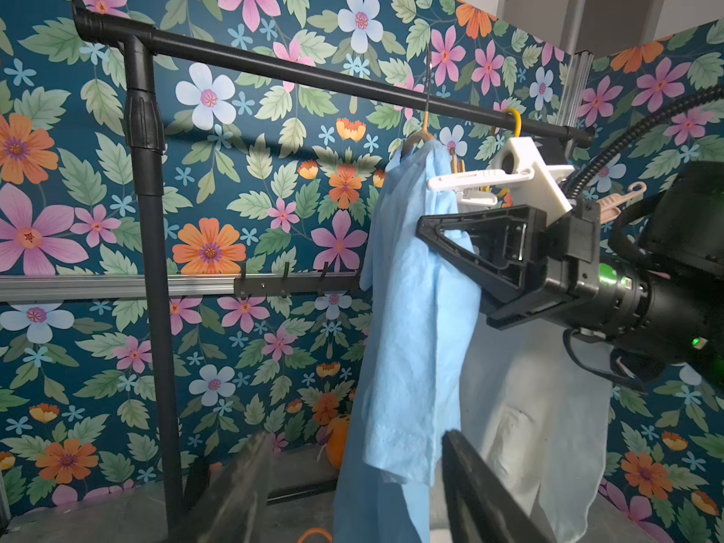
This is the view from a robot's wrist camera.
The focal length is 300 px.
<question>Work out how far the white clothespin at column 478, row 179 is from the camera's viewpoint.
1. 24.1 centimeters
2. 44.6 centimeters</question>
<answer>1.</answer>
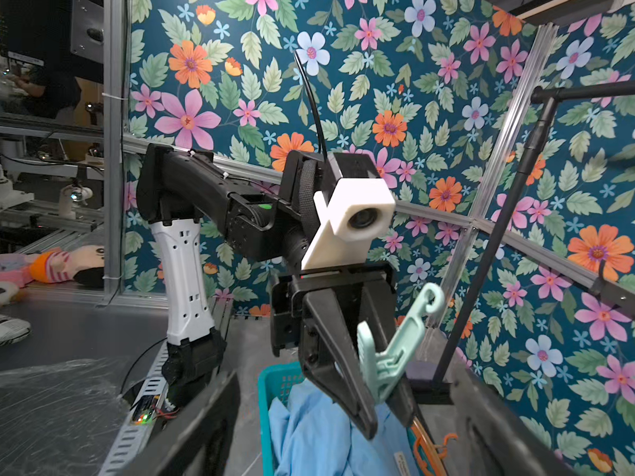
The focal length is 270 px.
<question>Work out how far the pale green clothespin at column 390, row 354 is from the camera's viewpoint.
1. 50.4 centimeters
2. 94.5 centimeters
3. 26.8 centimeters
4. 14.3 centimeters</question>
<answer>4.</answer>
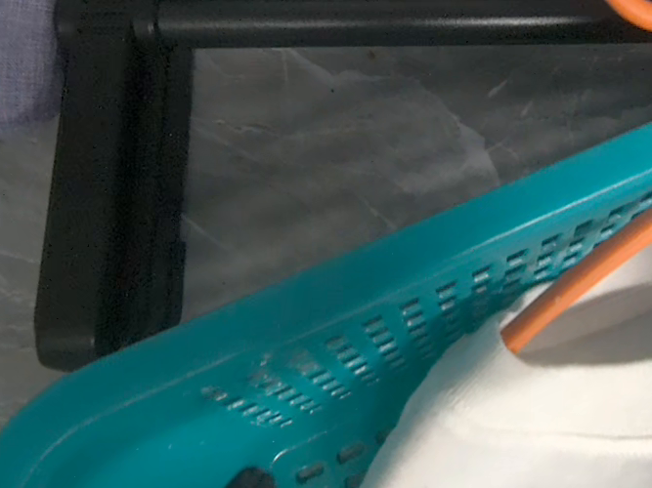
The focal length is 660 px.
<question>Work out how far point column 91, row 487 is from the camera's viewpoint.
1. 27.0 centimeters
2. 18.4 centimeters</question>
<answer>2.</answer>
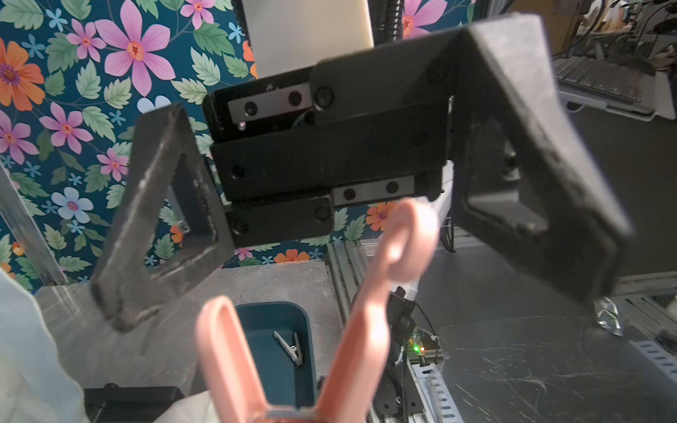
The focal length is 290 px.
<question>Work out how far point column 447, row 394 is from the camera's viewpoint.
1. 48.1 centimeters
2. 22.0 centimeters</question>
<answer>1.</answer>
